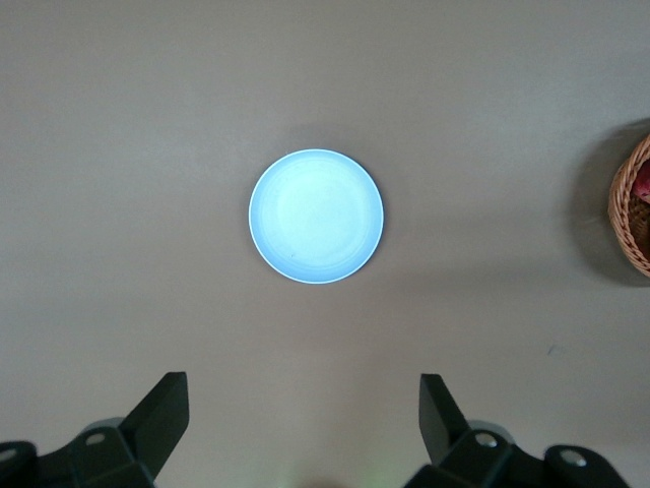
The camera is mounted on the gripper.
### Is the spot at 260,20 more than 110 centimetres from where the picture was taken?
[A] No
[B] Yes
[A] No

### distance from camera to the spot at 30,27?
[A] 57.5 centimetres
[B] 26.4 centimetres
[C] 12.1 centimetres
[A] 57.5 centimetres

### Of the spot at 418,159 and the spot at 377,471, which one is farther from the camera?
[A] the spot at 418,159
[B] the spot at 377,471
[B] the spot at 377,471

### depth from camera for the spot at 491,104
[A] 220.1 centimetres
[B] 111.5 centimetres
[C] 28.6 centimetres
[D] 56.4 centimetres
[D] 56.4 centimetres

